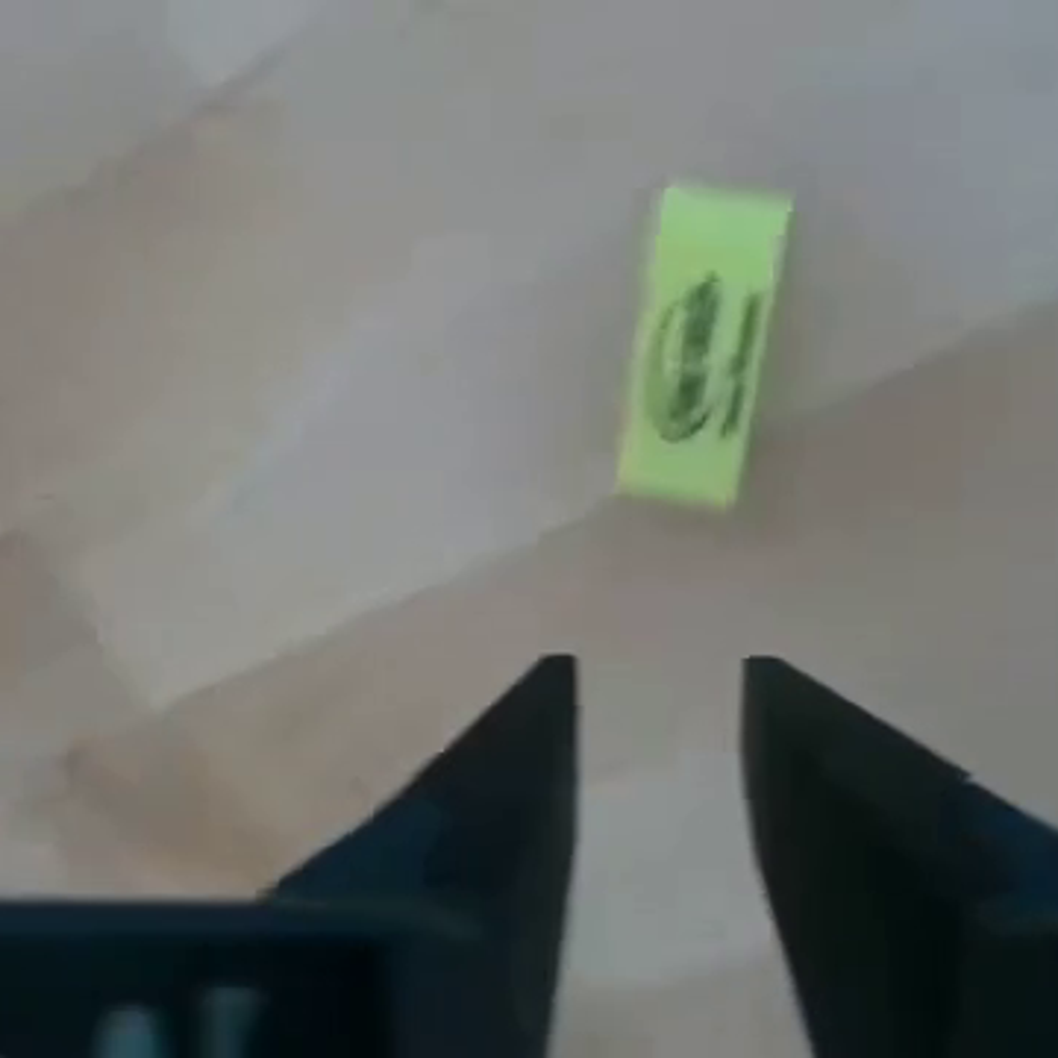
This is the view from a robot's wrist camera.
For the small yellow-green eraser at (703, 342), the width is 2.2 centimeters.
The actual length of the small yellow-green eraser at (703, 342) is close to 5.3 centimeters.
